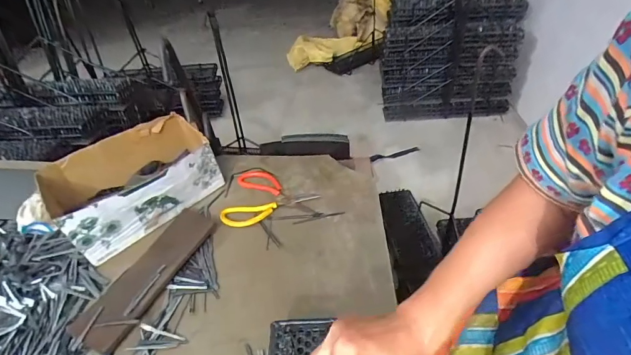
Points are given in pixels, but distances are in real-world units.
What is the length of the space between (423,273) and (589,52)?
41.14 inches

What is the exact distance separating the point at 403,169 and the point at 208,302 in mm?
1150

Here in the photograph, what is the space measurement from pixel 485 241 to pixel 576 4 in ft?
4.49

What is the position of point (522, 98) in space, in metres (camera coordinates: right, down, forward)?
(0.858, -0.328, 1.470)

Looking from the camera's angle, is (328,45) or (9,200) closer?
(9,200)

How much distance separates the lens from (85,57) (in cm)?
159.8

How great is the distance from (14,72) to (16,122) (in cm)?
24.5

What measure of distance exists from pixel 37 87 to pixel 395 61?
4.588ft

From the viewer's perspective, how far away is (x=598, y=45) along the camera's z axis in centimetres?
127.9

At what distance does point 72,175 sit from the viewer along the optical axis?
2.314ft

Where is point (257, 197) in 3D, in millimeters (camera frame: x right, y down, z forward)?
(-115, 39, 700)

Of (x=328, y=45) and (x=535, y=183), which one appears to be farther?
(x=328, y=45)

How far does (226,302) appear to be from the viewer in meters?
0.54

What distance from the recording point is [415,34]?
4.768 ft

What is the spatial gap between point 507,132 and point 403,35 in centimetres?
61.9

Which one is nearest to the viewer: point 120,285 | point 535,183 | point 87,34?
point 535,183

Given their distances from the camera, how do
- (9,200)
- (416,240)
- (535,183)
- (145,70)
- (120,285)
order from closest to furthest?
(535,183) → (120,285) → (9,200) → (416,240) → (145,70)

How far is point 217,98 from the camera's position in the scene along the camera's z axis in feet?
7.38

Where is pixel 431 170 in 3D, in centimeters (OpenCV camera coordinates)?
(48.4, -3.0, 148.3)

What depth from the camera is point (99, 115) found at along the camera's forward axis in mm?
1219

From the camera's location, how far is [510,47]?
1461 millimetres

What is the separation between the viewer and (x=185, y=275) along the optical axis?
58.3 cm

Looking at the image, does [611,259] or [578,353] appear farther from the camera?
[578,353]
